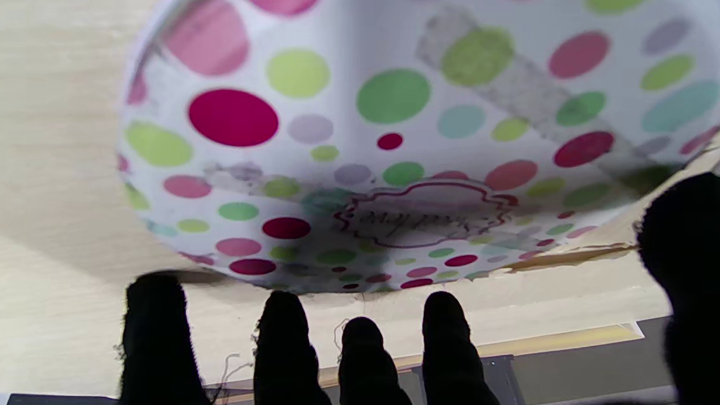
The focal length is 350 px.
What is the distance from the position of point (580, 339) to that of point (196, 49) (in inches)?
20.85

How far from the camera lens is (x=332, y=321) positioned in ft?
0.778

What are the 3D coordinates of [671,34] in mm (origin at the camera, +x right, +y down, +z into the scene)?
(43, -23, 46)

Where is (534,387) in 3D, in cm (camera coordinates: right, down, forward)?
(20.9, 22.1, 41.5)

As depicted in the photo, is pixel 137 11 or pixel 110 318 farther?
pixel 110 318

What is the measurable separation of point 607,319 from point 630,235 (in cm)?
30.0

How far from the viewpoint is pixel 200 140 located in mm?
57

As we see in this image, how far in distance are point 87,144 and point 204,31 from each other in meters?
0.050

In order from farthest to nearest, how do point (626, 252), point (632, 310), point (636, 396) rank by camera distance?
point (636, 396) > point (632, 310) > point (626, 252)

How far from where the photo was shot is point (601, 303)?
0.979 feet

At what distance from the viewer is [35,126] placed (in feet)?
0.225

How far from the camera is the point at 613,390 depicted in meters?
0.400

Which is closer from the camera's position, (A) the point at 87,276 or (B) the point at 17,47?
(B) the point at 17,47

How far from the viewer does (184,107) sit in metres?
0.052

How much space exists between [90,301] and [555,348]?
481mm

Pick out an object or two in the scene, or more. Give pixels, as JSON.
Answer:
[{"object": "lid", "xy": [427, 125]}]

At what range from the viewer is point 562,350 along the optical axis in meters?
0.437

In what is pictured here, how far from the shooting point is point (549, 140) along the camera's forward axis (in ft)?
0.207
